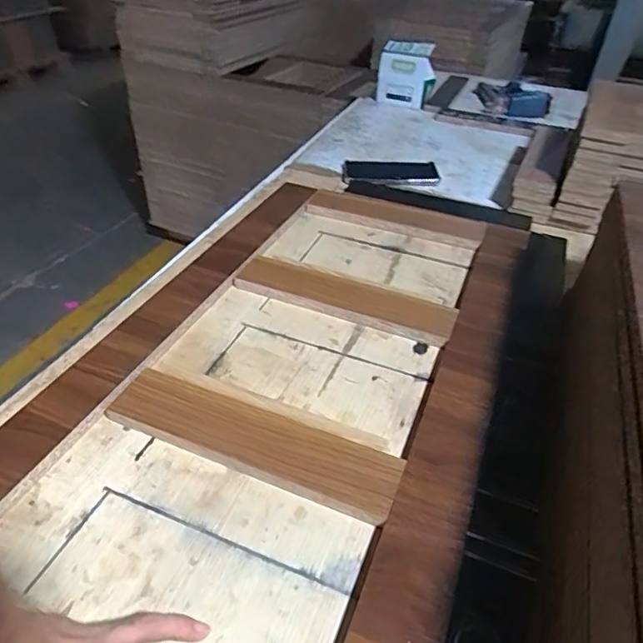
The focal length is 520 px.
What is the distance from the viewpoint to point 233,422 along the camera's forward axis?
0.476 m

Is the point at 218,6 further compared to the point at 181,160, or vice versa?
the point at 181,160

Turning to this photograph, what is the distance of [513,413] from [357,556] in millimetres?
206

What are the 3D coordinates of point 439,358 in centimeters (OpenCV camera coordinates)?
(12.9, 4.0, 57.0)

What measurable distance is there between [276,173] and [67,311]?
4.180 feet

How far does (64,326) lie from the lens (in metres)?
1.878

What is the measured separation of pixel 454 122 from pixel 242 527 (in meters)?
1.065

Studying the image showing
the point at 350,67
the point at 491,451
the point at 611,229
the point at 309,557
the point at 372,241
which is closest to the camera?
the point at 309,557

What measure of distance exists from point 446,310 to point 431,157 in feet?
1.682

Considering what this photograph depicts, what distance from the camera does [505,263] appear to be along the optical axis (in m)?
0.716

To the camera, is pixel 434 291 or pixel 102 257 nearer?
pixel 434 291

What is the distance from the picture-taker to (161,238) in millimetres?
2303

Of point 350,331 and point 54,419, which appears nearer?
point 54,419

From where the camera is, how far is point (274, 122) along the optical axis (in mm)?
1676

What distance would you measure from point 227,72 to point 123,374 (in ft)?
4.569

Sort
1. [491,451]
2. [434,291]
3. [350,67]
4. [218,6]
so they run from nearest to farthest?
[491,451] → [434,291] → [218,6] → [350,67]

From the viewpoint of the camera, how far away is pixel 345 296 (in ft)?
2.072

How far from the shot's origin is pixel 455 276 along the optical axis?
713 millimetres

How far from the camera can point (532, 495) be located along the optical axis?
0.424 meters

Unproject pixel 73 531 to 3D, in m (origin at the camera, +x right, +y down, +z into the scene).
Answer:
(-0.193, 0.164, 0.407)

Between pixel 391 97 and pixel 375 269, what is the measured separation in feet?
2.332

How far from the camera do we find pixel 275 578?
1.261 ft

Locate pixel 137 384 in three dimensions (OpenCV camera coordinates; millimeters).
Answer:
(-180, 61, 511)
